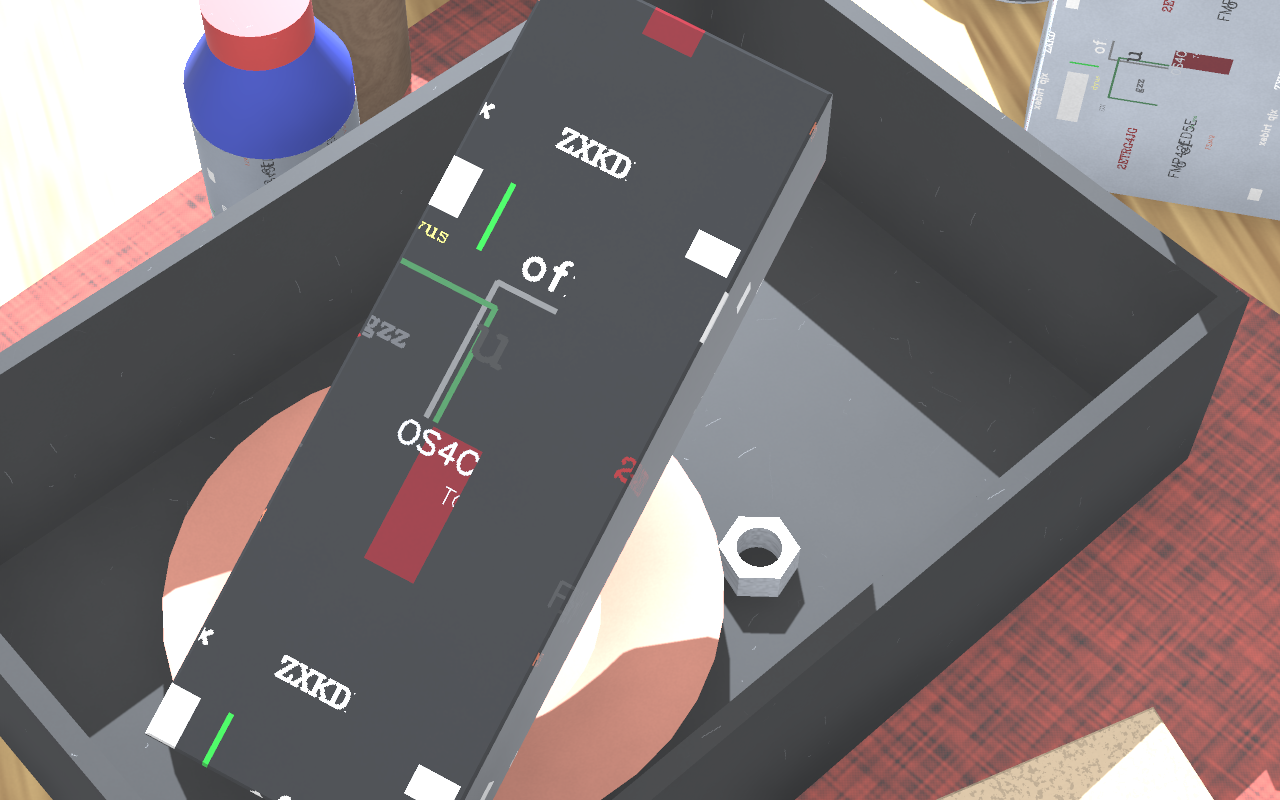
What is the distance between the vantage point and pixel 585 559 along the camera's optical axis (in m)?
0.489

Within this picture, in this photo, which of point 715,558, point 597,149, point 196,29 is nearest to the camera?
point 597,149

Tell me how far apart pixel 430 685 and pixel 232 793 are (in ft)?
0.366

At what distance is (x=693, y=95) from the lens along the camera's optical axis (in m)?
0.500

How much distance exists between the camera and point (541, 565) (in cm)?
49.0

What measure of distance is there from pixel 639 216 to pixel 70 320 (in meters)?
0.164

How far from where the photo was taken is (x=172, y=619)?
58.6 centimetres

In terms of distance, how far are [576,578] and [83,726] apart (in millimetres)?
169

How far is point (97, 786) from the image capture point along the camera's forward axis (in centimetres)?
49.7

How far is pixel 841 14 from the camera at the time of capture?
63.8cm

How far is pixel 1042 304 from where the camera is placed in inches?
25.33

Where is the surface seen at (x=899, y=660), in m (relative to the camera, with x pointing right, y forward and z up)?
(0.065, 0.565, -0.066)

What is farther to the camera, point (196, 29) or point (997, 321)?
point (196, 29)

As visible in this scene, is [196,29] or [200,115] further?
[196,29]

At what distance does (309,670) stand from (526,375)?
0.262 ft

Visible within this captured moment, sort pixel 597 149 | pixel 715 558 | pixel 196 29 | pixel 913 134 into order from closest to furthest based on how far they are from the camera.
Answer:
pixel 597 149 → pixel 715 558 → pixel 913 134 → pixel 196 29

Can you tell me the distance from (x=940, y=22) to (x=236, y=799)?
0.349 m

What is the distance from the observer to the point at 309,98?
61.8 cm

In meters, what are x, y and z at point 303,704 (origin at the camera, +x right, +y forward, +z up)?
(-0.073, 0.489, -0.066)

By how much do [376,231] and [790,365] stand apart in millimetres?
126

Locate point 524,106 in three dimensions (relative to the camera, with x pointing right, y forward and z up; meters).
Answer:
(-0.026, 0.502, 0.066)

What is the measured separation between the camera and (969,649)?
0.605 metres
